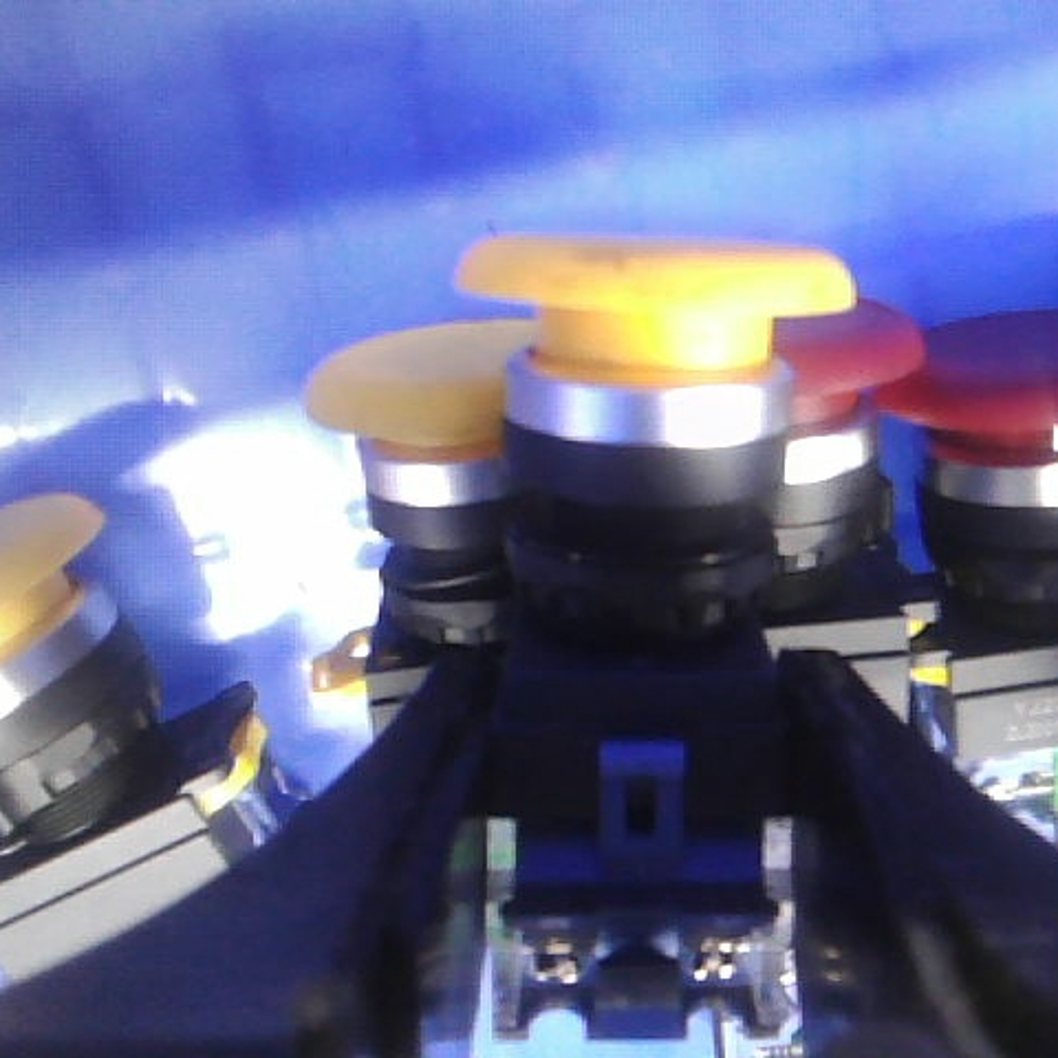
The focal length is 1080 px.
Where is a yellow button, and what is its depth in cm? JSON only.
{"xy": [671, 307], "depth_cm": 9.8}
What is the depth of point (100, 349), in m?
0.152
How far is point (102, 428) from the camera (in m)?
0.157
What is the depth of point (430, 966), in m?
0.083
